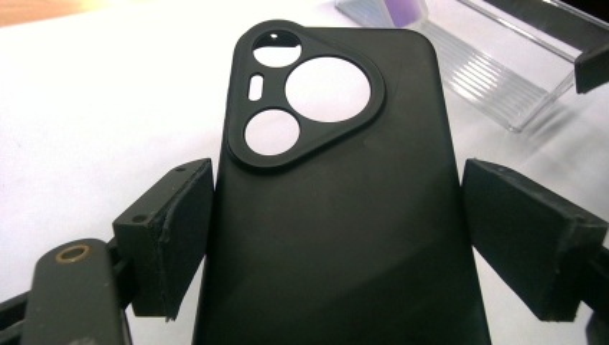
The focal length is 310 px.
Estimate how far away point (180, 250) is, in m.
0.069
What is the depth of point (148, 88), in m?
0.254
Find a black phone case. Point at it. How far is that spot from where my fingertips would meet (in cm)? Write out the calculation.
Where the fingertips would meet: pixel (332, 178), depth ~ 11.2 cm
Black phone case: pixel (341, 266), depth ~ 7.6 cm
Forward = object depth - fingertip depth = 7.6 - 11.2 = -3.6 cm
Right of the fingertips ~ -0.1 cm
Down from the fingertips ~ 2.1 cm
Total distance = sqrt(forward**2 + right**2 + down**2) = sqrt((-3.6)**2 + (-0.1)**2 + 2.1**2) = 4.2 cm
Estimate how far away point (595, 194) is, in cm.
24.8
